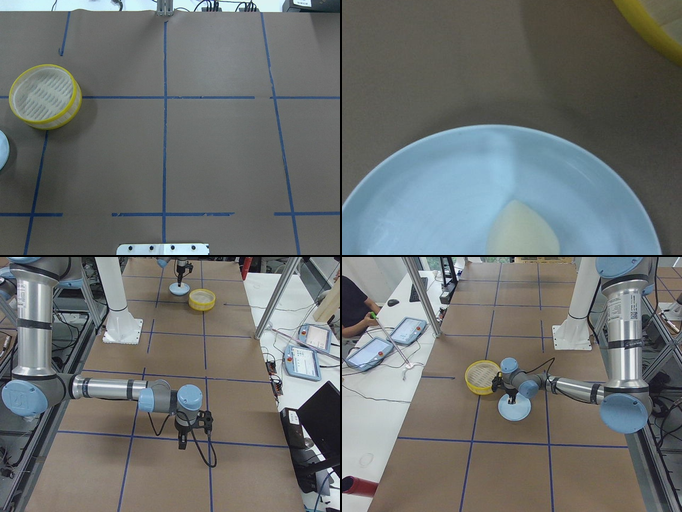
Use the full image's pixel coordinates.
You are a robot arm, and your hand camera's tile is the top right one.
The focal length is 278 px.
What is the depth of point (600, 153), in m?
0.167
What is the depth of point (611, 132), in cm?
16.6
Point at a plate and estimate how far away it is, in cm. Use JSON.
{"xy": [417, 192], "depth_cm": 16.4}
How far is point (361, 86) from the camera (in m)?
0.164
